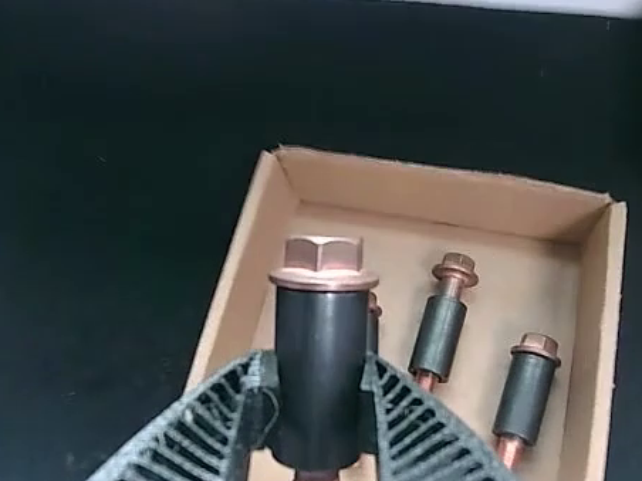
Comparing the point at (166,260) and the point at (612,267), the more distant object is the point at (166,260).
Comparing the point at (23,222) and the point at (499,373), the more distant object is the point at (23,222).
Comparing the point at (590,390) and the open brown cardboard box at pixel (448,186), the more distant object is the open brown cardboard box at pixel (448,186).
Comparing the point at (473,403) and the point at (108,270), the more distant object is the point at (108,270).
